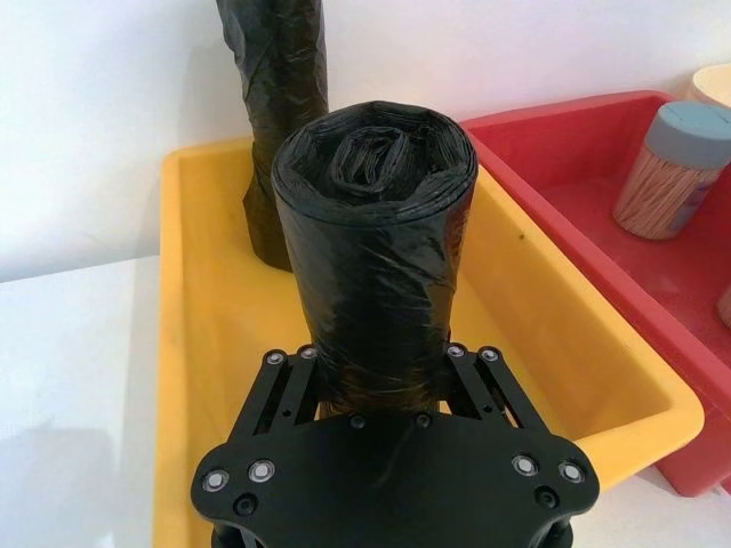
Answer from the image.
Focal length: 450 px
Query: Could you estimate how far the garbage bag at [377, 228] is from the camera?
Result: 88mm.
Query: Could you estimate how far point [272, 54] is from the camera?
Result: 204mm.
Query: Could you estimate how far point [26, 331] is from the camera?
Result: 259mm.
